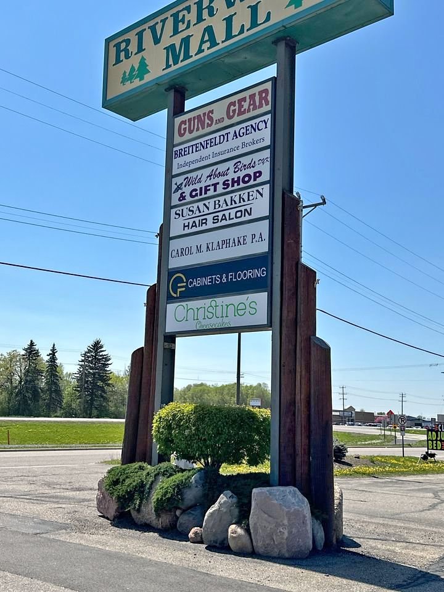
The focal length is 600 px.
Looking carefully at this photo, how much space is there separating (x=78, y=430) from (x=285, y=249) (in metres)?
44.0

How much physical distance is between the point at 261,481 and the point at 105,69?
29.4 ft

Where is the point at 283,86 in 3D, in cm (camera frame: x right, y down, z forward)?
(99, -336, 963)

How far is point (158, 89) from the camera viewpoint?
1165cm

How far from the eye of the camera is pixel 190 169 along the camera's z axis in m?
10.8

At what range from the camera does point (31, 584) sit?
561 cm

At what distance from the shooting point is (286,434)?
8570 millimetres

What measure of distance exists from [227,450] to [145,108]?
24.3 ft

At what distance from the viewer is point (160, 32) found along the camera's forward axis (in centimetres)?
1166

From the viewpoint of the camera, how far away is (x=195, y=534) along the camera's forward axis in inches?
311

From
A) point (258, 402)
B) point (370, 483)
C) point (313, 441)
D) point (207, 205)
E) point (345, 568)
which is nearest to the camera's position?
point (345, 568)

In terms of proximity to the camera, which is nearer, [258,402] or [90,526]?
[90,526]

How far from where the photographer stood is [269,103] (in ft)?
32.0

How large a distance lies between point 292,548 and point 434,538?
3.17 meters

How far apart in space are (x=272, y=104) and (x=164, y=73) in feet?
9.08

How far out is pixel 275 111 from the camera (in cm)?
968

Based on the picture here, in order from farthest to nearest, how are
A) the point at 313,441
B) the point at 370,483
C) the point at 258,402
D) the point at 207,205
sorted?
the point at 258,402
the point at 370,483
the point at 207,205
the point at 313,441

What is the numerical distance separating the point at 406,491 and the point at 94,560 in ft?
40.1

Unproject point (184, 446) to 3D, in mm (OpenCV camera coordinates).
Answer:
(-573, 2268, 9070)

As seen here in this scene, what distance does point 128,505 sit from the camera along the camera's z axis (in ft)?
29.7

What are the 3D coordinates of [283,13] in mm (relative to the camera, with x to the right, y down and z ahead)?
(994, -4570, 9727)

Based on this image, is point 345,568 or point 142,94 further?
point 142,94
